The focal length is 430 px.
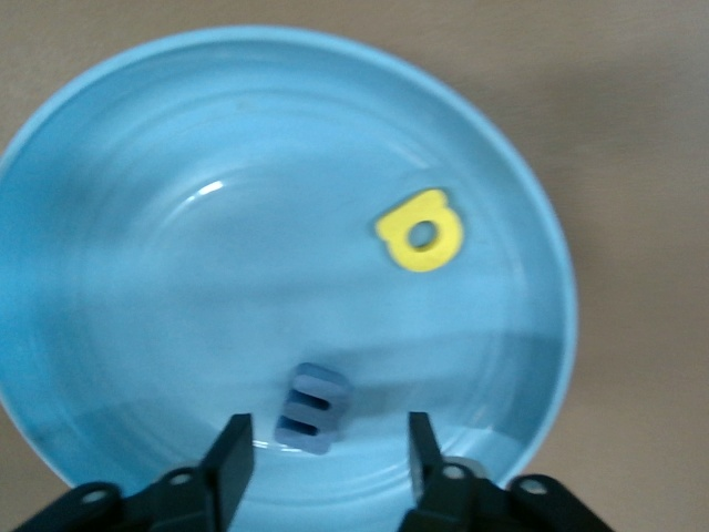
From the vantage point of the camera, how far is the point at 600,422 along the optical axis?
7.05 inches

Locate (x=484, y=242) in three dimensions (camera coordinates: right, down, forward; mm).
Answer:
(43, -10, 147)

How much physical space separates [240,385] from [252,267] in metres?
0.05

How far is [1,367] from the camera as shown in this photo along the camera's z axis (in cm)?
14.6

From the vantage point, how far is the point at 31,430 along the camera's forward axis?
15.4 cm

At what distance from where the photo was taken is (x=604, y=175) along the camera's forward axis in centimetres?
14.5

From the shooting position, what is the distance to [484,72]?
13.5 centimetres

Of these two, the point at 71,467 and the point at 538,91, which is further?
the point at 71,467

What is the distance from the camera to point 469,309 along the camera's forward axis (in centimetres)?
15.7

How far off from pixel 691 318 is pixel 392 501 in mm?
138

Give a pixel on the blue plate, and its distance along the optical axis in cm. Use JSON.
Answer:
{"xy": [134, 166], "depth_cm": 13.8}

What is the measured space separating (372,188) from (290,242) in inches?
1.34

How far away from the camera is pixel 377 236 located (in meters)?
0.15

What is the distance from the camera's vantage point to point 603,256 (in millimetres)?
155

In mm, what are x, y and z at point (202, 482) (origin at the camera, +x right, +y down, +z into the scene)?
(-41, 56, 113)

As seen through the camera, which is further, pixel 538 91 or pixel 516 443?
pixel 516 443

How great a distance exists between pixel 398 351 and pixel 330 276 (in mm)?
39

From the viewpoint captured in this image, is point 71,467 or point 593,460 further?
point 593,460
